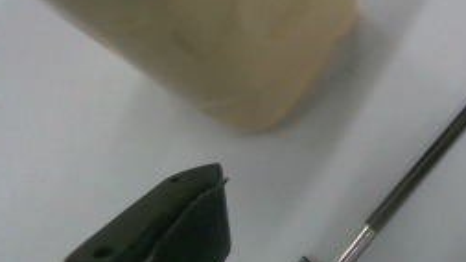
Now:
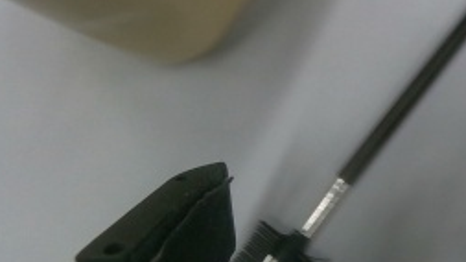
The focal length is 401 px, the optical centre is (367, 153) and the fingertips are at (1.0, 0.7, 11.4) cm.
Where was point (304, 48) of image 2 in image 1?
[345, 126]
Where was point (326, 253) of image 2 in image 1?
out of view
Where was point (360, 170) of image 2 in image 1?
[384, 219]
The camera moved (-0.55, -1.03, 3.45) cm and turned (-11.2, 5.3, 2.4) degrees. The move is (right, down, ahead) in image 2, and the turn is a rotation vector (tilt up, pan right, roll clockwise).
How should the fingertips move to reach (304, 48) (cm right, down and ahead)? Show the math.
In image 1: (345, 126)
Lens distortion: small
With the camera's turn undone = (345, 126) rotated by (11.2, -5.3, -2.4) degrees = (303, 46)
Parallax in y = 46 - 48 = -2 px, too small to triangulate
Depth: about 12.9 cm
Right of the camera = (x - centre x) * depth / focal length = (304 - 367) * 12.9 / 401 = -2.0 cm
Down from the camera = (y - centre y) * depth / focal length = (48 - 153) * 12.9 / 401 = -3.4 cm
From the fingertips = (right, down, depth) - fingertips = (-2.0, -3.4, 12.9) - (1.0, 0.7, 11.4) = (-3.0, -4.1, 1.5) cm
If I closed now, would that point be between the fingertips? no
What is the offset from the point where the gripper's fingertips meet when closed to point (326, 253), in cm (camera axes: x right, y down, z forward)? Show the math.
In image 1: out of view, so can't triangulate
Depth: about 12.5 cm
Right of the camera = (x - centre x) * depth / focal length = (326 - 367) * 12.5 / 401 = -1.3 cm
Down from the camera = (y - centre y) * depth / focal length = (253 - 153) * 12.5 / 401 = 3.1 cm
From the fingertips = (right, down, depth) - fingertips = (-1.3, 3.1, 12.5) - (1.0, 0.7, 11.4) = (-2.3, 2.4, 1.1) cm
If I closed now, would that point be between the fingertips? no
